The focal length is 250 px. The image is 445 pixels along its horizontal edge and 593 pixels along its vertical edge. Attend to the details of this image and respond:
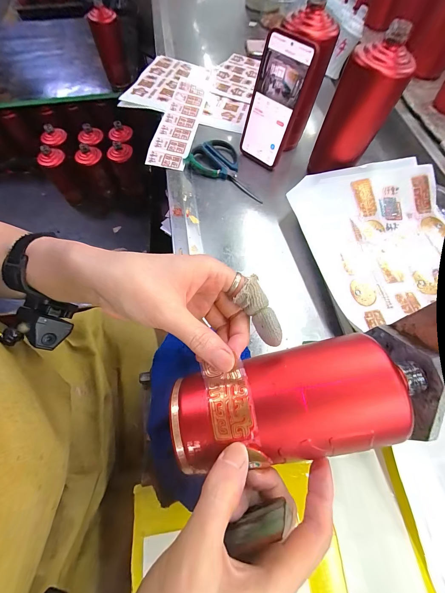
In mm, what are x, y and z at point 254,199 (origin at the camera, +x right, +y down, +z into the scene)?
(55, -167, 437)

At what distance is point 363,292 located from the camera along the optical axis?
0.362m

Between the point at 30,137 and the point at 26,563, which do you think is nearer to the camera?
the point at 26,563

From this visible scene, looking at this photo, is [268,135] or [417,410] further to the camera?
[268,135]

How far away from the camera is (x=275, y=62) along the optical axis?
383 mm

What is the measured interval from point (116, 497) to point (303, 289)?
38.0 centimetres

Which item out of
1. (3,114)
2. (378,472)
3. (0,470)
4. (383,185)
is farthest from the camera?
(3,114)

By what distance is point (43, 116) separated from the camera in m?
0.884

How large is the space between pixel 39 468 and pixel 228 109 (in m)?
0.669

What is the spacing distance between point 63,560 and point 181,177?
1.692 feet

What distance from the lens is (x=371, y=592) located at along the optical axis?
239mm

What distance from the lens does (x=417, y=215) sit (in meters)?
0.414

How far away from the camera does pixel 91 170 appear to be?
0.834m

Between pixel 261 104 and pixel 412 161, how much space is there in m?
0.270

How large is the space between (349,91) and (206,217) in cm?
27.8

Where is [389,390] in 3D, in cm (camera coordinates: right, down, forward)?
(12.0, 6.8, 18.3)

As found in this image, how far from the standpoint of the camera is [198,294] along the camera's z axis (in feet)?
0.707

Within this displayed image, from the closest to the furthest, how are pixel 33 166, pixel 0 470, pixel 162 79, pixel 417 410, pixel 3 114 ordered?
pixel 0 470, pixel 417 410, pixel 162 79, pixel 3 114, pixel 33 166

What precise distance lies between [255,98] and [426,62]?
0.502 metres

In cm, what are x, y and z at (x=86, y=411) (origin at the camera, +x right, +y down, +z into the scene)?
(-17.1, 14.5, 32.0)

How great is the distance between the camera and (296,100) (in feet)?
1.265

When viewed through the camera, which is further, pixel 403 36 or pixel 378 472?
pixel 403 36

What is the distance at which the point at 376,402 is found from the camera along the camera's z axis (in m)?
0.183
